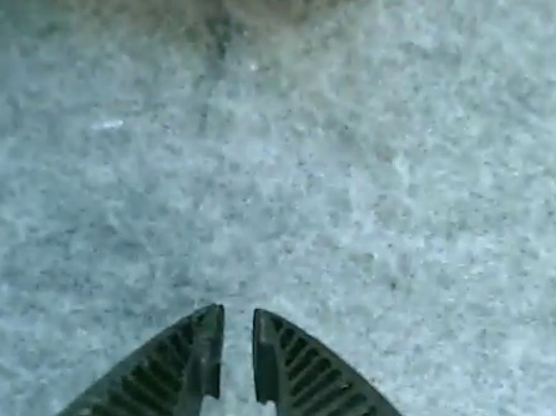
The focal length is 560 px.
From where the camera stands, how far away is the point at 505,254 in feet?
0.464

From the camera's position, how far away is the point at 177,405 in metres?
0.093

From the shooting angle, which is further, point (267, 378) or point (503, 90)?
point (503, 90)

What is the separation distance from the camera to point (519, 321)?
14.0 cm

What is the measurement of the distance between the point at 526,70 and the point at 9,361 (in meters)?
0.146

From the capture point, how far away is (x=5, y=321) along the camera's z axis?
12.8 cm

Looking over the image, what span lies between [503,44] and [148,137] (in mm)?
94

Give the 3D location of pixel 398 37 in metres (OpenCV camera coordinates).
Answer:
(0.031, -0.044, 0.146)

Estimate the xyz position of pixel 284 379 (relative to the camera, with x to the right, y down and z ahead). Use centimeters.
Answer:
(0.1, 3.0, 9.8)

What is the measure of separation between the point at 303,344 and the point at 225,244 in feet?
0.120

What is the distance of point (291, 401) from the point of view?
0.092 metres

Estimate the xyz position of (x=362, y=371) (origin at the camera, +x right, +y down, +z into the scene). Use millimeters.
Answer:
(20, 40, 135)

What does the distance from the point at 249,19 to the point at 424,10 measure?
4.5 cm

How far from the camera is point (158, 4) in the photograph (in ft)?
0.462

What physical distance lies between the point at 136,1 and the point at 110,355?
8.6cm

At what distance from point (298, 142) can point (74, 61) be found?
0.058m

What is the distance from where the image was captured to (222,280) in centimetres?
13.4

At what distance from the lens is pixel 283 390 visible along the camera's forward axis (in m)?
0.095

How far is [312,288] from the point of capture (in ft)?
0.446

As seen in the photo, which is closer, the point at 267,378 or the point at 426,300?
the point at 267,378

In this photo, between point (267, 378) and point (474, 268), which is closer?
point (267, 378)
